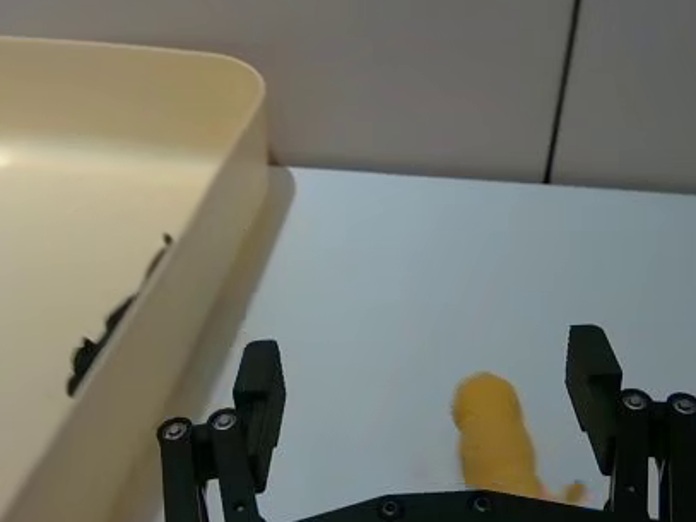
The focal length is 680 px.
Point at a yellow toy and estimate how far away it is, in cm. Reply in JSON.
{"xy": [496, 438], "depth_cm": 23.9}
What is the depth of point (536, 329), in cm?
34.9
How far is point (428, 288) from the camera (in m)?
0.369
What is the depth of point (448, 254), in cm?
38.9
